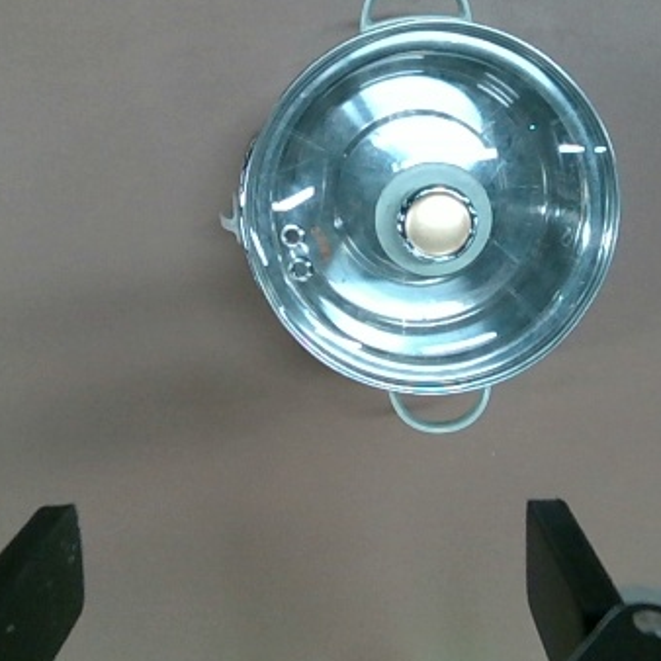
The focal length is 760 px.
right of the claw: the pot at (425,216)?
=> yep
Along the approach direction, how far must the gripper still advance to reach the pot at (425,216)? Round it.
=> approximately 11 in
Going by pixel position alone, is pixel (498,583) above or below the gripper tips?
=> below
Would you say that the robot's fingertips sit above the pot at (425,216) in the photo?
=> nope
